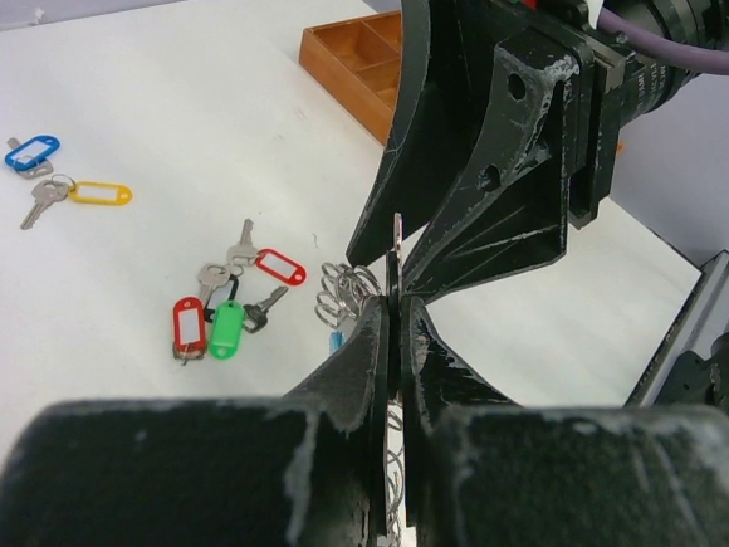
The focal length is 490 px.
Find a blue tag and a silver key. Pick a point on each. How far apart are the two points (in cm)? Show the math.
Blue tag: at (33, 151), depth ≈ 42.8 cm
Silver key: at (49, 191), depth ≈ 41.2 cm
Offset across the image ≈ 4.6 cm
Depth offset = 42.8 − 41.2 = 1.6 cm
Distance = √(offset across the image² + depth offset²) = √(4.6² + 1.6²) = 4.9 cm
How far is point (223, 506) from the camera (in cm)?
3.0
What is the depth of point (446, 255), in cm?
19.0
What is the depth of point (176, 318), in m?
0.376
